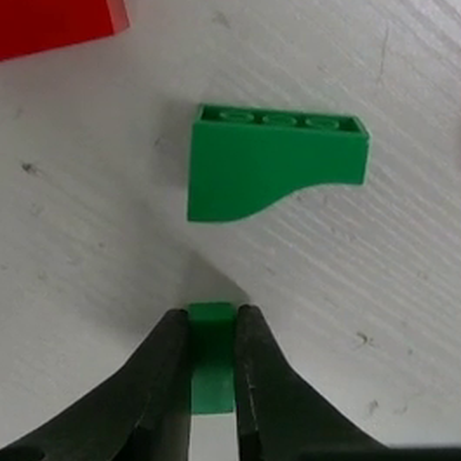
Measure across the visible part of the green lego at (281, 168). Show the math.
True size ≈ 3.1 cm
Opposite edges: (190, 162), (363, 174)
Apparent size = √((363 − 190)² + (174 − 162)²) = 173 px
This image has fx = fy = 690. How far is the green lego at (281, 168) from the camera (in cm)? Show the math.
Distance = focal length × true size / apparent size = 690 × 3.1 / 173 = 12.4 cm
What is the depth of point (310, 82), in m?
0.13
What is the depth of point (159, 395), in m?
0.10
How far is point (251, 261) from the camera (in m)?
0.15
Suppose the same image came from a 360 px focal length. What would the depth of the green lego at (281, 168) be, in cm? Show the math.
Distance = focal length × true size / apparent size = 360 × 3.1 / 173 = 6.5 cm
